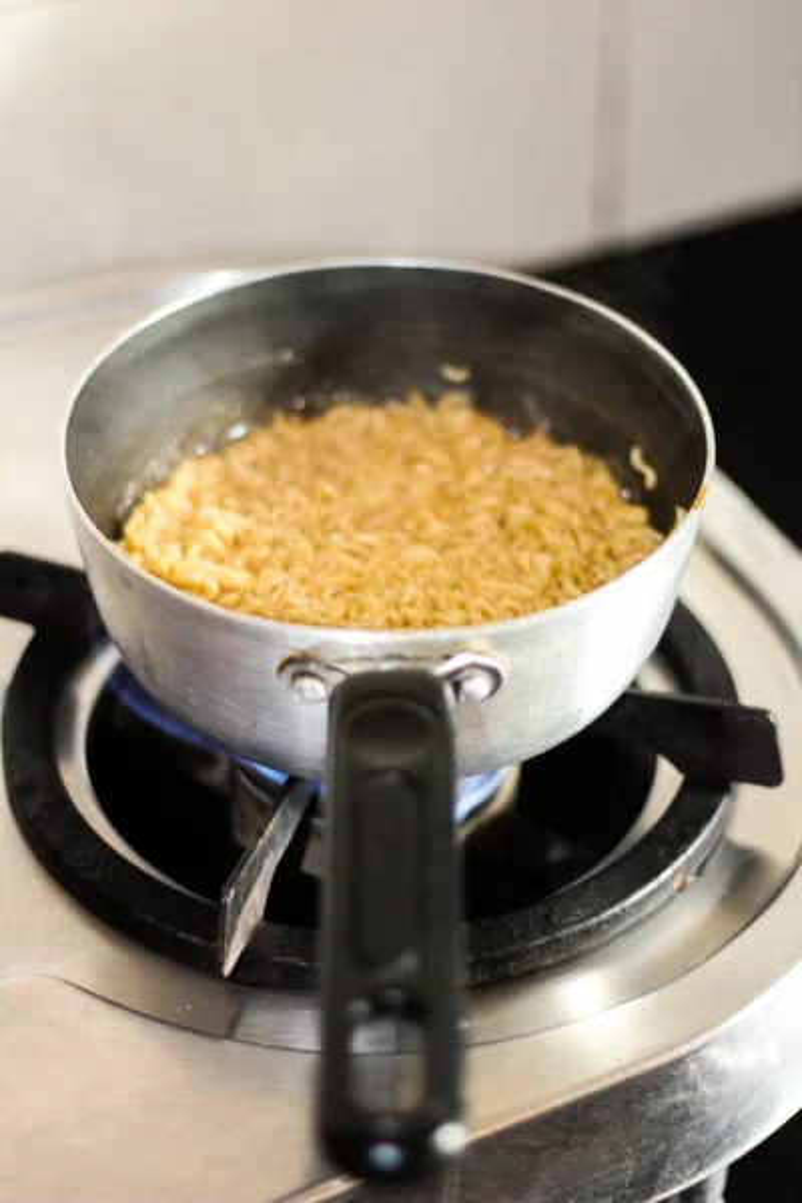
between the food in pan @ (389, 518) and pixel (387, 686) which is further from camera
food in pan @ (389, 518)
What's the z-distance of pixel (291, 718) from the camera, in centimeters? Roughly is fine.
46
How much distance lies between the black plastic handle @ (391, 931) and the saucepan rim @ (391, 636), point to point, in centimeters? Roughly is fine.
8
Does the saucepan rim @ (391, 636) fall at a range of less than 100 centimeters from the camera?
yes
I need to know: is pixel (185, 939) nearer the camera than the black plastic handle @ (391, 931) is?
no
